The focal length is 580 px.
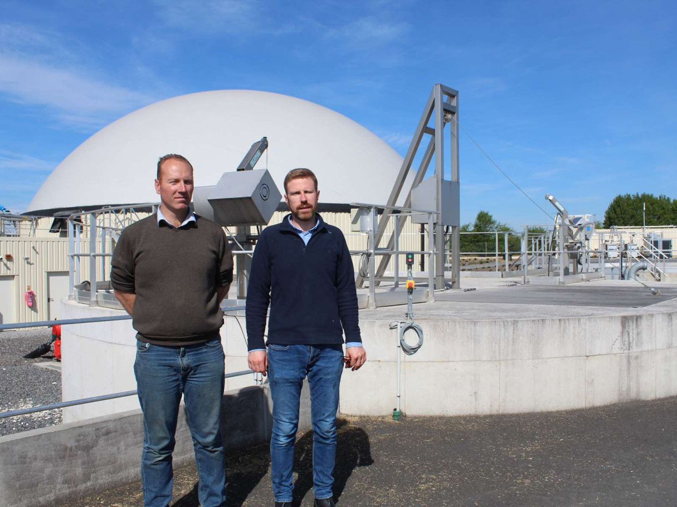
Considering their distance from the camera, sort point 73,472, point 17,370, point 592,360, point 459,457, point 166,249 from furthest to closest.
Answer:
point 17,370
point 592,360
point 459,457
point 73,472
point 166,249

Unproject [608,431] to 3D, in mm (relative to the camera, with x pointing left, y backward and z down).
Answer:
(-2444, -5211, 1611)

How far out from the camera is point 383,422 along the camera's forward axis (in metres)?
5.63

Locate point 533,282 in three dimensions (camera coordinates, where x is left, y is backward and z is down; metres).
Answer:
(-5.23, -15.45, 0.78)

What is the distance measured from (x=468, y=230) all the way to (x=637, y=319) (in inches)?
2860

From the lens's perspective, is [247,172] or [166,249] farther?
[247,172]

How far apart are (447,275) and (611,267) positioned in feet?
22.7

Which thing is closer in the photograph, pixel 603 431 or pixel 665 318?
pixel 603 431

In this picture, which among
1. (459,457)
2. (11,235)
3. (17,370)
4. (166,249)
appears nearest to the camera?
(166,249)

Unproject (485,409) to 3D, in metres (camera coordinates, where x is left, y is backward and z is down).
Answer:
(-1.50, -5.89, 1.60)

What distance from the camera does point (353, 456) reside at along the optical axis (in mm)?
4514

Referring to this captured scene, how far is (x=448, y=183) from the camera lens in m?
11.3

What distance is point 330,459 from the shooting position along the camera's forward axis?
3351 millimetres

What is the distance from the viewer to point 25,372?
1599cm

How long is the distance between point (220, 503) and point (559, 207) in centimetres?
1585

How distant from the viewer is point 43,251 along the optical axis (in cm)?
2496

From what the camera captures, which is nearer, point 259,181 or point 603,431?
point 603,431

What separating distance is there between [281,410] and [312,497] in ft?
2.55

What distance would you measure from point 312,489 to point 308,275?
1.52m

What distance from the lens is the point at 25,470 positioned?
3471 millimetres

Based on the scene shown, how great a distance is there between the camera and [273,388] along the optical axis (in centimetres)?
335

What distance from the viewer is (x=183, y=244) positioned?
308 centimetres

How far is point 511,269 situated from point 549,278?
466 inches
